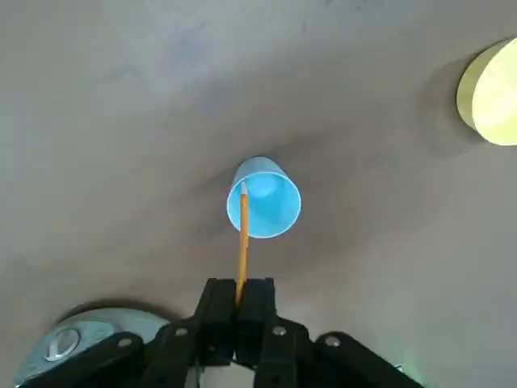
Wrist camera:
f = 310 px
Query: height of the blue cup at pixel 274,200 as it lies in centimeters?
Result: approx. 7.6cm
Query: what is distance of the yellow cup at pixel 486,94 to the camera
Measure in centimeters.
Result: approx. 37.2cm
